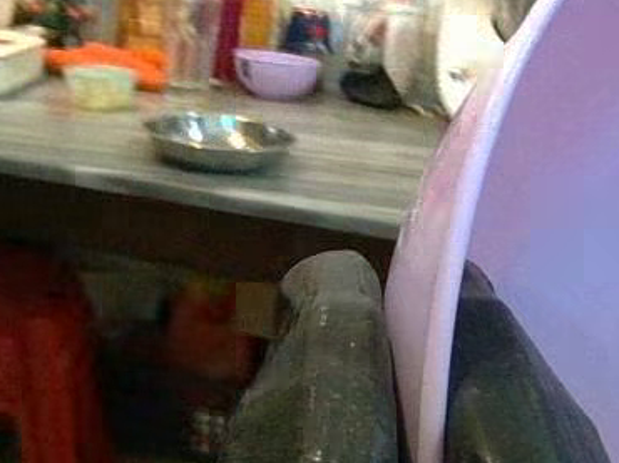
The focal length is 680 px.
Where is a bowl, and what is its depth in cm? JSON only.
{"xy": [276, 76], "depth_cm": 101.3}
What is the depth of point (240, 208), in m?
0.59
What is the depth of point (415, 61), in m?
1.13
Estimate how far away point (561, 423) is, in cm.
6.0
